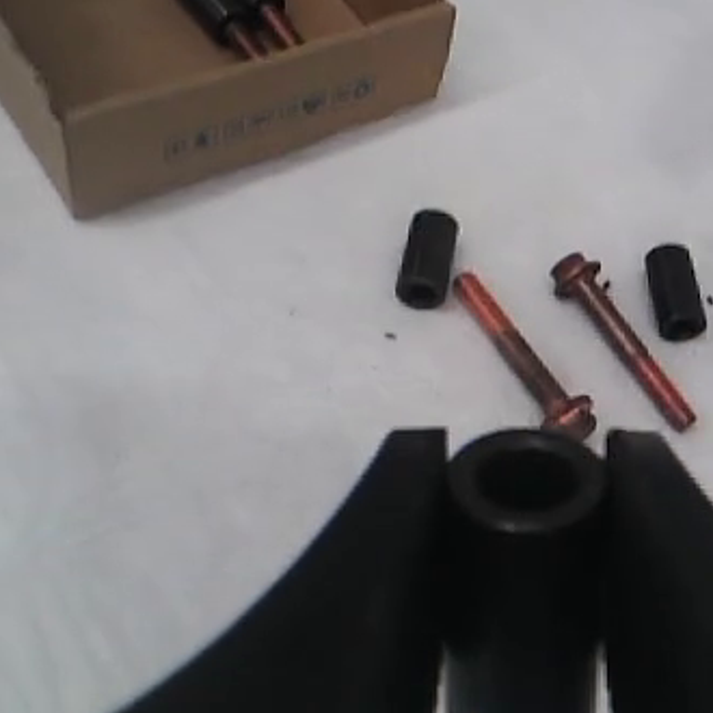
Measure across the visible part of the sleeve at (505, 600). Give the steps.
Actual size ~ 1.4 cm
Edge pixels: (450, 600), (597, 602)
Apparent size = sqrt((597 - 450)**2 + (602 - 600)**2) = 147 px
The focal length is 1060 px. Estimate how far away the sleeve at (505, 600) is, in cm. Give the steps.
Depth = focal length * actual size / apparent size = 1060 * 1.4 / 147 = 10.1 cm
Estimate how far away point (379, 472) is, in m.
0.103
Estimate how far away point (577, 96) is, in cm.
46.6
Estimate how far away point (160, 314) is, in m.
0.351
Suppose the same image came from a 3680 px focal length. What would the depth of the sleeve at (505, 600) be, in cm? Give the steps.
Depth = focal length * actual size / apparent size = 3680 * 1.4 / 147 = 35.0 cm
